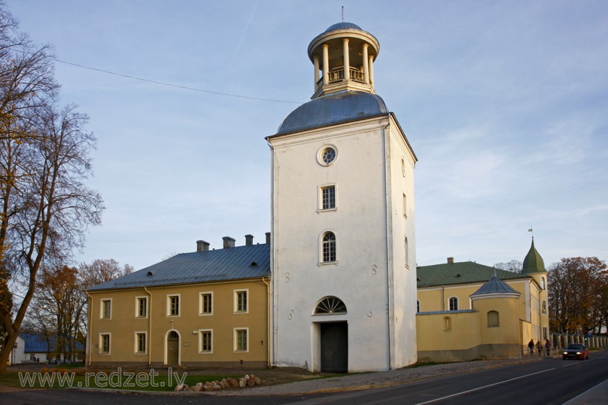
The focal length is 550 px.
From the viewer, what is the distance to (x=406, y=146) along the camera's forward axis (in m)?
30.9

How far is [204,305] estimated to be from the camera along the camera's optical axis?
105 feet

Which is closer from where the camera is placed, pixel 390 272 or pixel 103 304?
pixel 390 272

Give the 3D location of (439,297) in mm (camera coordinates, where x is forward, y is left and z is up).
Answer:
(54594, -13432, -9376)

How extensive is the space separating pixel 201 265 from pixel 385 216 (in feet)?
45.3

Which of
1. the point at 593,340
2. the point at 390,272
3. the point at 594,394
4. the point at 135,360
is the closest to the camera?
the point at 594,394

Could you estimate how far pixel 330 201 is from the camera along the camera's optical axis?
92.5 feet

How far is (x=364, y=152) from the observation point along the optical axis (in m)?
27.7

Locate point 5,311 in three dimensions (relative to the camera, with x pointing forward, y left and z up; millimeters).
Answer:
(24891, 13467, -4932)

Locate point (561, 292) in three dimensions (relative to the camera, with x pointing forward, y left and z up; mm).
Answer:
(70375, -32809, -11543)

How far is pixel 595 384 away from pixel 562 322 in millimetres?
57174

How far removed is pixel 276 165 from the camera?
97.9 ft

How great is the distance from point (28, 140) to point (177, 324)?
20024mm

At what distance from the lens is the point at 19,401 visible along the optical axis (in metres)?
15.5

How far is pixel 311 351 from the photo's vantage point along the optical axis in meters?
26.8

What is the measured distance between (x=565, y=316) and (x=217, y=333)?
53547 millimetres

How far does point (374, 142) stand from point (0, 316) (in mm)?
19248

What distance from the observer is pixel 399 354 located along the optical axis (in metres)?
25.8

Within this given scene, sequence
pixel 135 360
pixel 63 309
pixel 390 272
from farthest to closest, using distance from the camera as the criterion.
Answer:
pixel 63 309 > pixel 135 360 > pixel 390 272

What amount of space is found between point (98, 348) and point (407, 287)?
19.8 meters

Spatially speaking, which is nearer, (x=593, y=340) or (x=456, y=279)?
(x=456, y=279)

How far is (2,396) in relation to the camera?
655 inches

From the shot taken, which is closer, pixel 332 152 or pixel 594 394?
pixel 594 394
